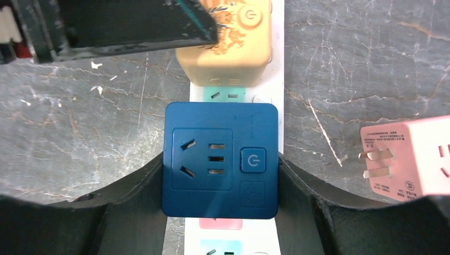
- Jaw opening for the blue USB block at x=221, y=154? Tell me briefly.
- Width-wise, the blue USB block at x=221, y=154 comes in at 58 millimetres.
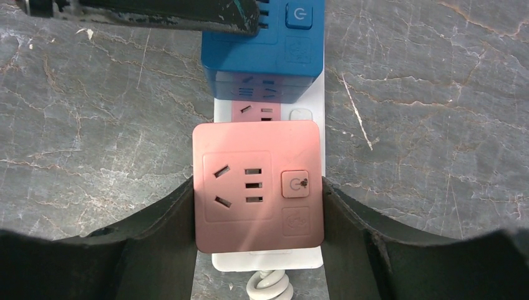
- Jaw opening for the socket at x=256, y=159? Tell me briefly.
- Width-wise, the socket at x=256, y=159 comes in at 57 millimetres.
